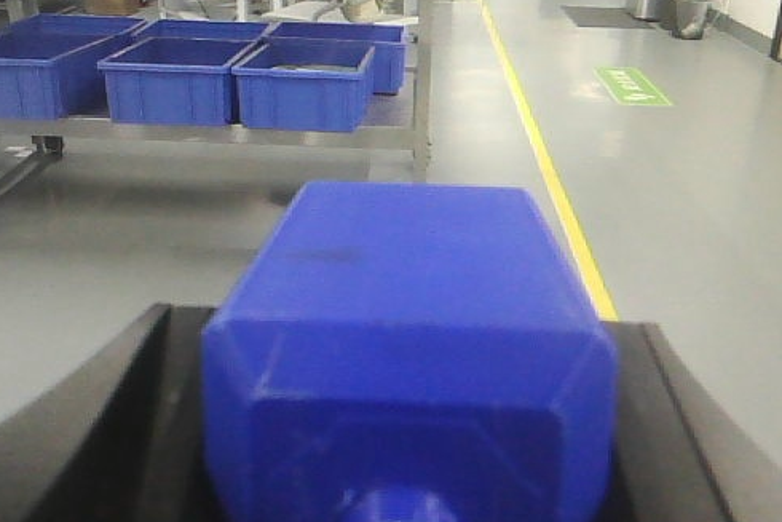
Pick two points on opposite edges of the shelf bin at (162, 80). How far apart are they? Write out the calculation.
Real span ≈ 33.7 cm
Edges: (105, 79), (231, 83)
Apparent span = √((231 − 105)² + (83 − 79)²) = 126 px
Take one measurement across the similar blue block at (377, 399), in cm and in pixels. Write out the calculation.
Real span ≈ 4.1 cm
Edges: (205, 399), (613, 399)
Apparent span = 613 − 205 = 408 px
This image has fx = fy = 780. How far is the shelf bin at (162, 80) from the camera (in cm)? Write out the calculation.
Depth = focal length × real span / apparent span = 780 × 33.7 / 126 = 208.6 cm
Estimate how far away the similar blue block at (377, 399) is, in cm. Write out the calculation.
Depth = focal length × real span / apparent span = 780 × 4.1 / 408 = 7.8 cm
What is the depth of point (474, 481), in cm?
7.4
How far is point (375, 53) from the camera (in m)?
2.459
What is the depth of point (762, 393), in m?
1.744
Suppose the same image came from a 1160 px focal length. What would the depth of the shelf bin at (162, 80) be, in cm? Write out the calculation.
Depth = focal length × real span / apparent span = 1160 × 33.7 / 126 = 310.3 cm
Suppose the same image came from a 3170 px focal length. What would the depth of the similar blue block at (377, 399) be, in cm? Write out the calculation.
Depth = focal length × real span / apparent span = 3170 × 4.1 / 408 = 31.9 cm
